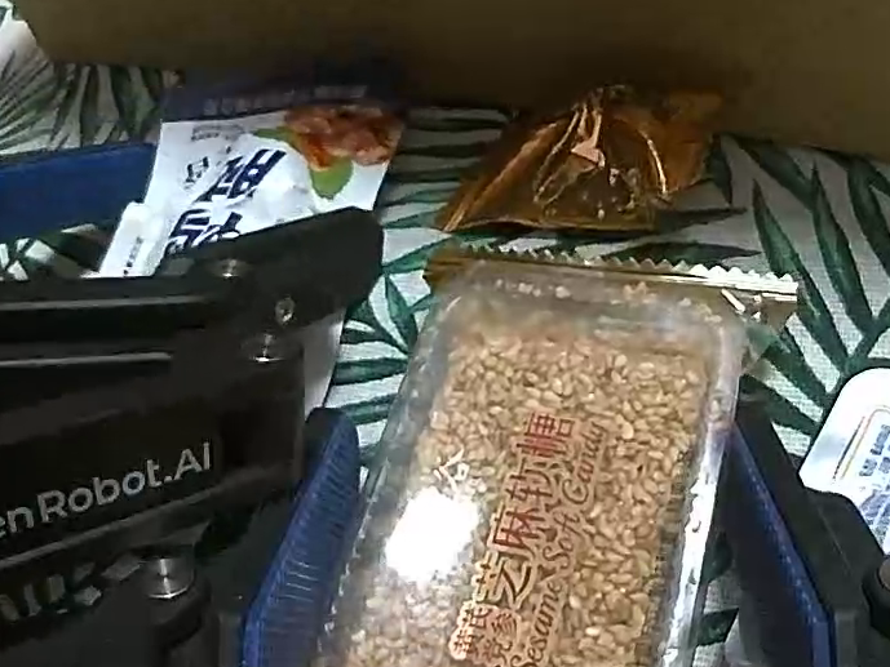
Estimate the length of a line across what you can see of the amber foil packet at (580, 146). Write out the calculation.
Physical span ≈ 2.6 cm
Edge pixels: (580, 231), (581, 97)
Span in the image = √((581 - 580)² + (231 - 97)²) = 134 px
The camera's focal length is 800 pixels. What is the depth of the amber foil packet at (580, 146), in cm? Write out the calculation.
Depth = focal length · physical span / span in the image = 800 · 2.6 / 134 = 15.5 cm
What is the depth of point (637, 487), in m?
0.10
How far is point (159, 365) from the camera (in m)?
0.09
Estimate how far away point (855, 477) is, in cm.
11.6
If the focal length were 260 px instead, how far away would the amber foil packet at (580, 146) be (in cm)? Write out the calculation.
Depth = focal length · physical span / span in the image = 260 · 2.6 / 134 = 5.0 cm
